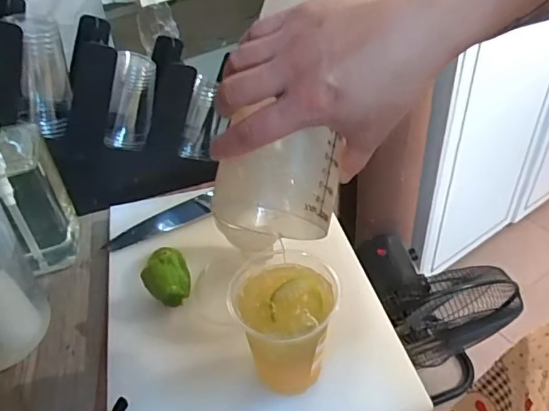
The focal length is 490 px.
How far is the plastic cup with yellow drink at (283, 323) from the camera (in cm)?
46.5
